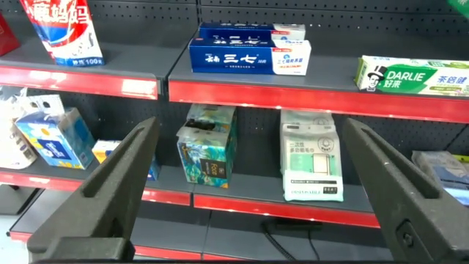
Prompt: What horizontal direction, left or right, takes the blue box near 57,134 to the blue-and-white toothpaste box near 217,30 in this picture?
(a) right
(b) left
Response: a

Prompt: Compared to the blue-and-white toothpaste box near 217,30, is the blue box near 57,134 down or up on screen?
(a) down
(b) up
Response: a

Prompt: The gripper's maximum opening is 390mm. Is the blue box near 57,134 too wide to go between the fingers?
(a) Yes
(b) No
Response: b

